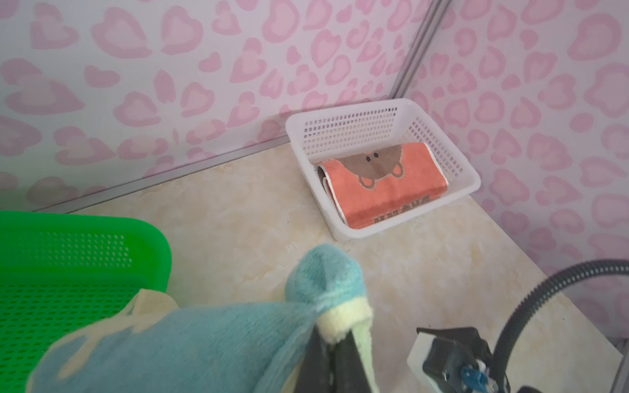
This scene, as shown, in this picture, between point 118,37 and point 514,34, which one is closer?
point 118,37

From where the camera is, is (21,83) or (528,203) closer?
(21,83)

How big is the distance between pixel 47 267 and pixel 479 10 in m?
0.870

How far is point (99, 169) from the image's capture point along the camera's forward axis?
0.481 metres

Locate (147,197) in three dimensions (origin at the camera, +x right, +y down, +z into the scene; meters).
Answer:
(-0.289, -0.001, 0.503)

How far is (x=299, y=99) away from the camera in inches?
24.13

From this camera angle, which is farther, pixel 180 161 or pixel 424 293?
pixel 180 161

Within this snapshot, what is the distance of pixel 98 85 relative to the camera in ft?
1.274

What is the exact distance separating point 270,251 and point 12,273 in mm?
333

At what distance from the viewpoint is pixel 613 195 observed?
0.503 meters

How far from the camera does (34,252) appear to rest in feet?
1.239

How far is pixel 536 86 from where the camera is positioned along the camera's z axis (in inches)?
21.10

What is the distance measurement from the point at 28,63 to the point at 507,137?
2.726 ft

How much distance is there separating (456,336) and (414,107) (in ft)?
1.601

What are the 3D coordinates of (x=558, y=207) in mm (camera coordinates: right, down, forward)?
(538, 22, 583)

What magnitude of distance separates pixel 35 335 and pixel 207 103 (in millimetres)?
369

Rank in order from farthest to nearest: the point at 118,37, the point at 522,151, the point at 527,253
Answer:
1. the point at 527,253
2. the point at 522,151
3. the point at 118,37

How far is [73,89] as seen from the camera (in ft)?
1.233

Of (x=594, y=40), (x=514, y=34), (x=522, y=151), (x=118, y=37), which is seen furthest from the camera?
(x=522, y=151)

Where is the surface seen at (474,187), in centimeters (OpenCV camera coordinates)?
(31.8, -1.7, 53.4)

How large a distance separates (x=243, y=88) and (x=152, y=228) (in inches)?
10.94

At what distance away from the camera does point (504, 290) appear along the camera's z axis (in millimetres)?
549

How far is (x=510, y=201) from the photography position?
26.16 inches
